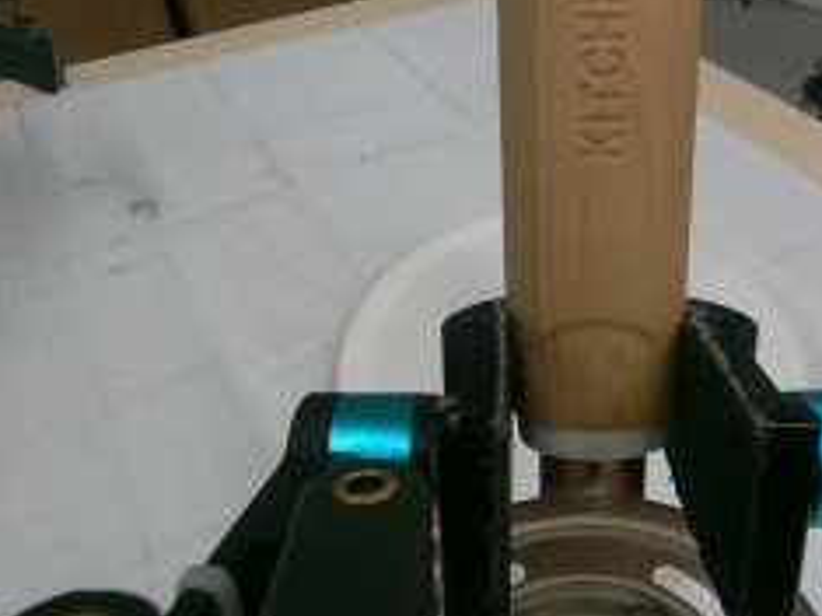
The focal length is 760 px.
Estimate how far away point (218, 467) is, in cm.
29.4
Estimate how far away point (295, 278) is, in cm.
37.9
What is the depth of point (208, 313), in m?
0.361
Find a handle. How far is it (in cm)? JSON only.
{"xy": [596, 141], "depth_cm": 9.0}
